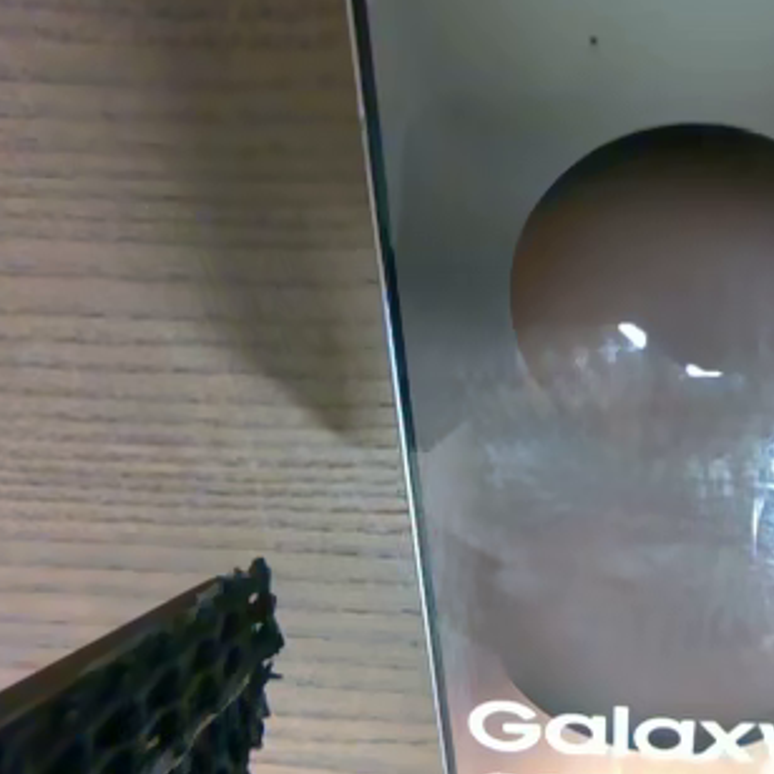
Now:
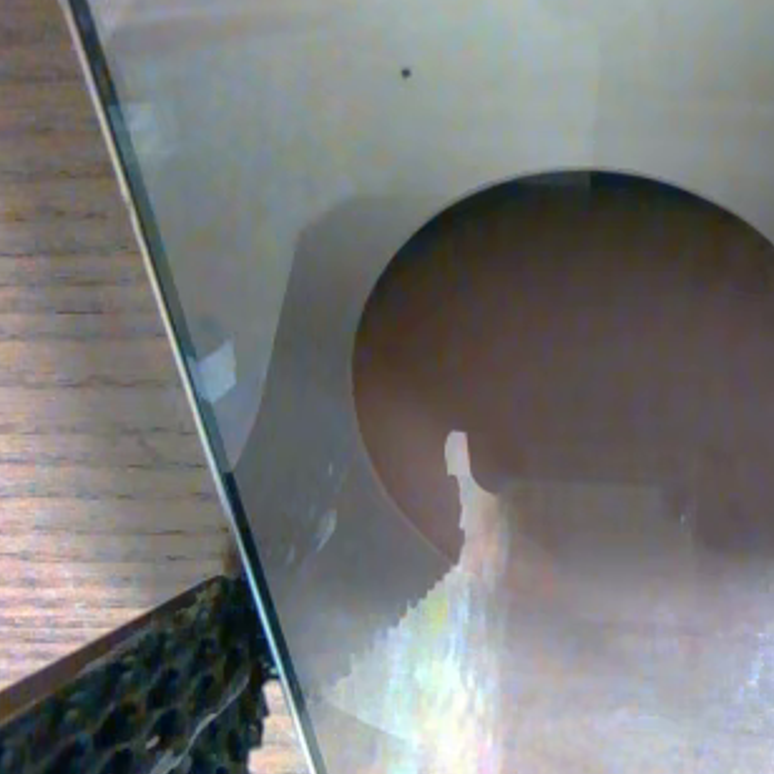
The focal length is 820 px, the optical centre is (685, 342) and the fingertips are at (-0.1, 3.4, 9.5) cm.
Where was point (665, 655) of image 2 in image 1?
[713, 500]
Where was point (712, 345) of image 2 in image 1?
out of view
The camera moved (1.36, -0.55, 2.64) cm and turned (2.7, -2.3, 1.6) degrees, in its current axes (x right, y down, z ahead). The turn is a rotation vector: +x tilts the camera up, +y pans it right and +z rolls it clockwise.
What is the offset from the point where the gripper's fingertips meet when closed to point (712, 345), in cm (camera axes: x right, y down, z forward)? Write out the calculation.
Match in image 1: out of view, so can't triangulate
Depth ≈ 8.0 cm
Right of the camera = (x − centre x) × depth / focal length = (712 − 685) × 8.0 / 820 = 0.3 cm
Down from the camera = (y − centre y) × depth / focal length = (345 − 342) × 8.0 / 820 = 0.0 cm
From the fingertips = (right, down, depth) − fingertips = (0.3, 0.0, 8.0) − (-0.1, 3.4, 9.5) = (0.4, -3.4, -1.5) cm
Between the fingers? no
